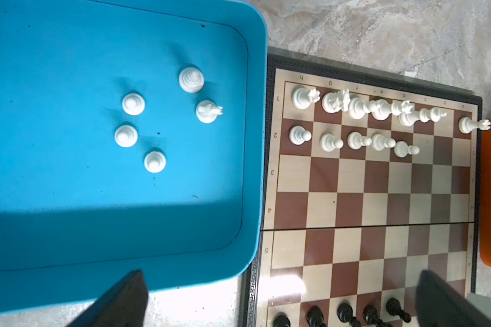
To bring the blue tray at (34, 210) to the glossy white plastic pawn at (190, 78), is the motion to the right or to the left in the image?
right
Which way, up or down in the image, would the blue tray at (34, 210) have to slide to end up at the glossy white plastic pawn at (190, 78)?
up
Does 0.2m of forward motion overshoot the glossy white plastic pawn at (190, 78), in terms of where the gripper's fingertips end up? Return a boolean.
true
